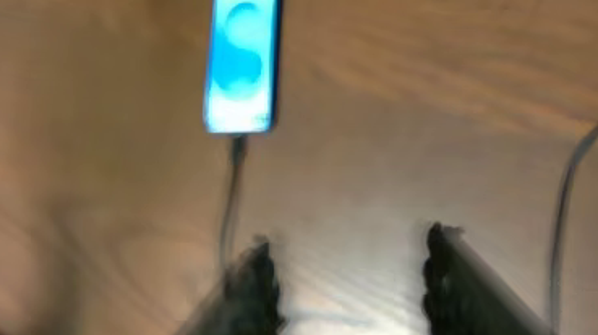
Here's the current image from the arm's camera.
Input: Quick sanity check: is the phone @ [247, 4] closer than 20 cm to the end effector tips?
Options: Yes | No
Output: No
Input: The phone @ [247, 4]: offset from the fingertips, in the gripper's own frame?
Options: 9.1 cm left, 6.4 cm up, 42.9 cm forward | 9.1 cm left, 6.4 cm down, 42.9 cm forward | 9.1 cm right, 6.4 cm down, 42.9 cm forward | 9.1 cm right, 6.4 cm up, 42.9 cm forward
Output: 9.1 cm left, 6.4 cm down, 42.9 cm forward
